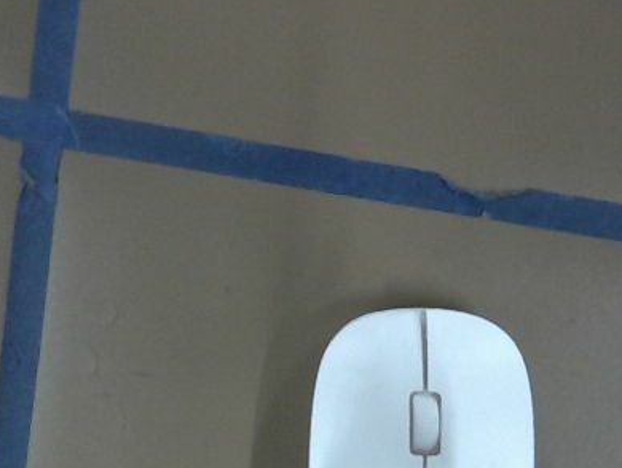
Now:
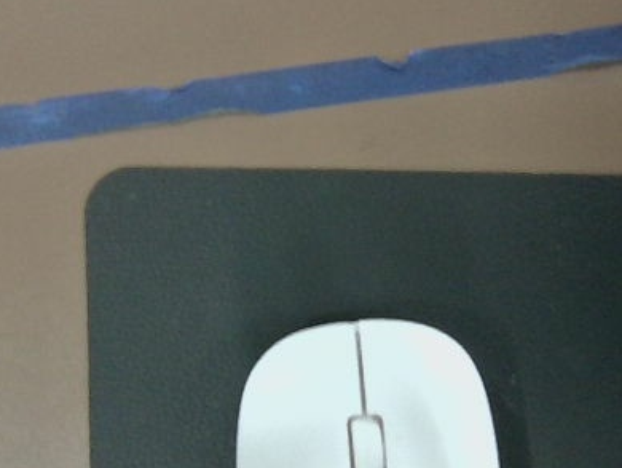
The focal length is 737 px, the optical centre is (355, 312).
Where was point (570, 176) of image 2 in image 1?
out of view
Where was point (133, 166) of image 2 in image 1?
out of view
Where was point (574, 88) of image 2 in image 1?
out of view
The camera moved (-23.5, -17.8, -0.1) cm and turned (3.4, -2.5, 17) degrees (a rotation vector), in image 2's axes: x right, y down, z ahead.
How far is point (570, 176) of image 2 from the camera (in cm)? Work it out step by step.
Match in image 1: out of view, so can't triangulate
Depth ≈ 17.9 cm
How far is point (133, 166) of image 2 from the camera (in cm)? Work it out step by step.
Match in image 1: out of view, so can't triangulate
Depth ≈ 17.5 cm
